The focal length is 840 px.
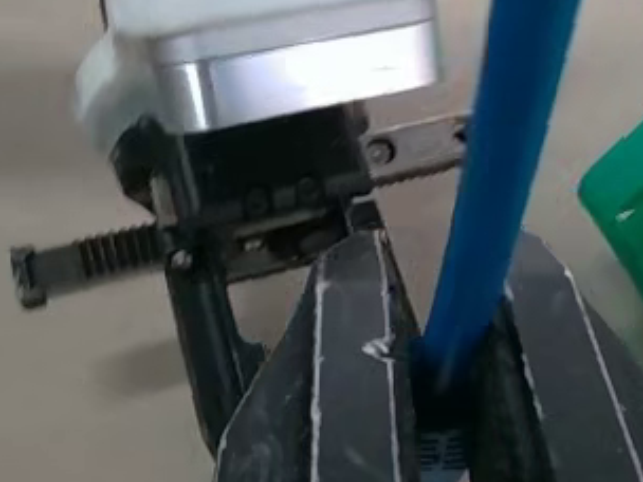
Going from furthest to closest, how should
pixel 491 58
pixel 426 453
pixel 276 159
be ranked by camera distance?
1. pixel 276 159
2. pixel 426 453
3. pixel 491 58

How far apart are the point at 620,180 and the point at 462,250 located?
0.13 metres

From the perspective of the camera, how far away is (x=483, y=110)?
0.198ft

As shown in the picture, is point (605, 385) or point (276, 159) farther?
point (276, 159)

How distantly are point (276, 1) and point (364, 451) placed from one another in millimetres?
86

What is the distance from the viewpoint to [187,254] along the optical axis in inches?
6.52

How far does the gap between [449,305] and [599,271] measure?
6.46 inches

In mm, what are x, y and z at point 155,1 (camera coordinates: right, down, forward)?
(-26, -38, 128)

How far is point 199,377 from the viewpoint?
0.521 ft

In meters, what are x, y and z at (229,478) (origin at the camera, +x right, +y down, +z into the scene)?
(-0.007, 0.018, 0.065)

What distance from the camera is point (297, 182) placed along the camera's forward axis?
0.537 feet

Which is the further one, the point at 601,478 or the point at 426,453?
the point at 426,453

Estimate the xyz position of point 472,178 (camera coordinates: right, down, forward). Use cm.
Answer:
(1.2, -0.5, 6.4)

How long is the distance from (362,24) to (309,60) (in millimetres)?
11

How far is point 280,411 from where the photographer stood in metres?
0.07

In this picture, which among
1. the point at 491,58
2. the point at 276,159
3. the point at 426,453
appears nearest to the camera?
the point at 491,58

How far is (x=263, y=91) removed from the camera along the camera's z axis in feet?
0.45

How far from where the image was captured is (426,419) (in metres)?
0.08

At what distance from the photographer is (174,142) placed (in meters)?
0.16

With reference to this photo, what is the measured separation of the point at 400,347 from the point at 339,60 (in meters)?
0.08

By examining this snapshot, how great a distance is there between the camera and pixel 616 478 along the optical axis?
6.2cm

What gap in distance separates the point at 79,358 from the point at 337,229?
0.08 meters

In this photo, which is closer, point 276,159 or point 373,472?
point 373,472
